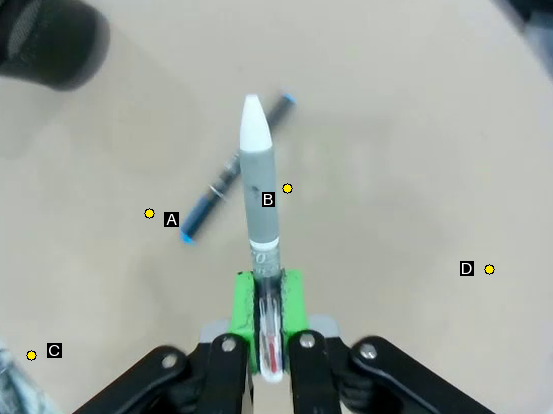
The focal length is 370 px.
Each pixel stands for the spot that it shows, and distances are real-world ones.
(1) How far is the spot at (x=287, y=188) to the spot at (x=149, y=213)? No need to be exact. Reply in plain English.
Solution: distance from the spot at (x=287, y=188) to the spot at (x=149, y=213) is roughly 11 cm
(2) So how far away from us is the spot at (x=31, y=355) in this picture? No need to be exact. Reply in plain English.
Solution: The spot at (x=31, y=355) appears at a camera distance of 31 cm.
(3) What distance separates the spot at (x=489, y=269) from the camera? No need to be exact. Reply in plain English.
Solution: The distance between the lens and the spot at (x=489, y=269) is 27 cm.
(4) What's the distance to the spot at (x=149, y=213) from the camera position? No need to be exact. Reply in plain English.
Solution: The camera sees the spot at (x=149, y=213) at a depth of 28 cm.
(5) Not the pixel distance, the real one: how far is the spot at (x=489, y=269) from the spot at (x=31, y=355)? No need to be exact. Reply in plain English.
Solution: Going straight from the spot at (x=489, y=269) to the spot at (x=31, y=355) covers 45 cm.
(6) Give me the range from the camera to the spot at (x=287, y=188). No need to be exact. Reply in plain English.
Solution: In this image, the depth of the spot at (x=287, y=188) is roughly 27 cm.
